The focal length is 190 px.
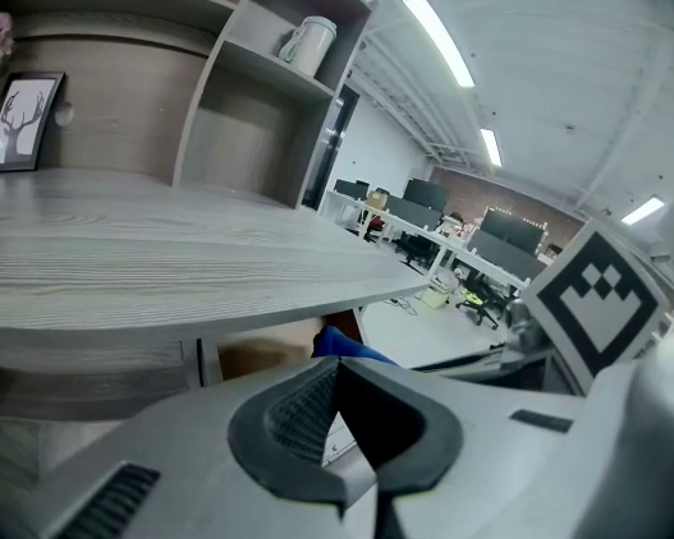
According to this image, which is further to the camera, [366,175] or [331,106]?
[366,175]

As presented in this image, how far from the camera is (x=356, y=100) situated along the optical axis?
2.801m

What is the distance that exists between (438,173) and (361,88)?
3.078 m

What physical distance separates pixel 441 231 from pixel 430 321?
1053mm

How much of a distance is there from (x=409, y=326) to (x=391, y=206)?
64.22 inches

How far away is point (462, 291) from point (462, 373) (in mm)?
3804

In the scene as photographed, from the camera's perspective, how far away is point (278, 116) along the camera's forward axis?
39.3 centimetres

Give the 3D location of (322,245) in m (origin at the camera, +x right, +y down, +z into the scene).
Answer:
(-0.018, -0.030, 0.244)

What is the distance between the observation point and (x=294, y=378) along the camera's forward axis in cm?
7.5

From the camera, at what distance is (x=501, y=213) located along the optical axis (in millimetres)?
1575

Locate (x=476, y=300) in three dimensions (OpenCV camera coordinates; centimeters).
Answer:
(212.8, 49.2, 258.0)

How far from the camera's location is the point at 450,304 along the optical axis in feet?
8.212

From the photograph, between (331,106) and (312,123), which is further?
(312,123)

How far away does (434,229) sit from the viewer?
2097mm

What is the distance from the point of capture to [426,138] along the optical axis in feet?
11.977

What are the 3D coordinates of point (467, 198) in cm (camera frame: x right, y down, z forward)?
(323.2, -173.5, 408.4)

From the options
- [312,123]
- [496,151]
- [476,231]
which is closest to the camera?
[312,123]

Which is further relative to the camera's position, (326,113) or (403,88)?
(403,88)

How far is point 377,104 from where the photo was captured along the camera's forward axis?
2925mm

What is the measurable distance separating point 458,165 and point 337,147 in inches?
129.55

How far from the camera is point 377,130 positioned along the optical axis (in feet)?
10.982

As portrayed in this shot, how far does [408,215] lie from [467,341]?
5.309ft

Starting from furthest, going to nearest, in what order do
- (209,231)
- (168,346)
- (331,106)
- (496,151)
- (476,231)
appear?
(496,151) → (476,231) → (331,106) → (209,231) → (168,346)
